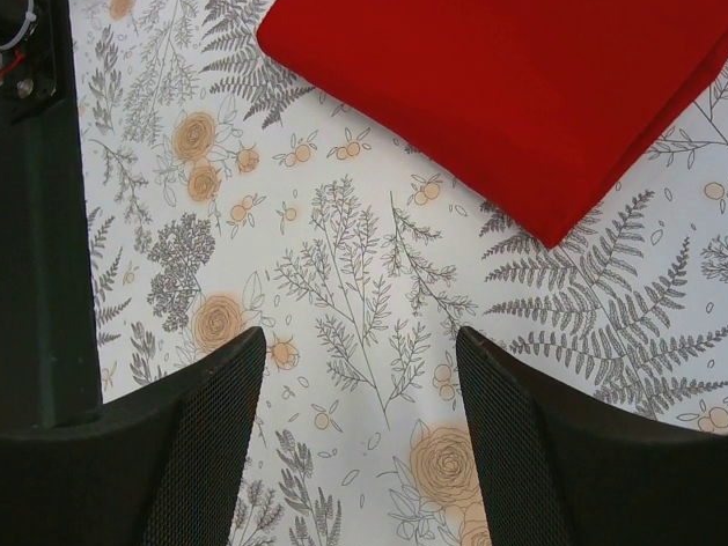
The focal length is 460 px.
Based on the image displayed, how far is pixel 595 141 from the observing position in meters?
0.227

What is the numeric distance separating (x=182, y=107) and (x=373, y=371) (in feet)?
0.839

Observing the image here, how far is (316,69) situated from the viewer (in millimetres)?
286

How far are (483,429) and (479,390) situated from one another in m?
0.010

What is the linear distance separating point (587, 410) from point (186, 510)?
77 mm

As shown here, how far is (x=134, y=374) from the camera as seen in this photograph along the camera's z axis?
320mm

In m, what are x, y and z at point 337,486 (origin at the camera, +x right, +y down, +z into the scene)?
(-0.015, 0.121, 0.254)

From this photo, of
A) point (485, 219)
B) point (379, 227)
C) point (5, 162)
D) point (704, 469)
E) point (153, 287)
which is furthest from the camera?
point (5, 162)

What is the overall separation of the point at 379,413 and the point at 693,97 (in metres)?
0.229

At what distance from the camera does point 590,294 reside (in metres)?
0.228

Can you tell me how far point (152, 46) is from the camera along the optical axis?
381 mm

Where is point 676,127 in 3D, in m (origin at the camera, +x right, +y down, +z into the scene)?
(0.158, -0.073, 0.229)

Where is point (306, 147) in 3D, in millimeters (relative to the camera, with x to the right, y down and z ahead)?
(-39, -84, 306)

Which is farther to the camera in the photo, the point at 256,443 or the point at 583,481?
the point at 256,443

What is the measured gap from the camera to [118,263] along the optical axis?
347mm

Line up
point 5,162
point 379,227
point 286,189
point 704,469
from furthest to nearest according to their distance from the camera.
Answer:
1. point 5,162
2. point 286,189
3. point 379,227
4. point 704,469

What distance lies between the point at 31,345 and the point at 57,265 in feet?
0.221

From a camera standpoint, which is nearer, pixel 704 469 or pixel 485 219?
pixel 704 469

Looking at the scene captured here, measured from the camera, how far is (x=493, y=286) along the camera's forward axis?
9.66 inches

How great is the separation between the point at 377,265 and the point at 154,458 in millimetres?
206

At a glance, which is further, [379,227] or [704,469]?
[379,227]

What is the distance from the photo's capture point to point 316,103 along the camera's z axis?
12.20 inches

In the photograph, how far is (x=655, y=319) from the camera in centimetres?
21.6
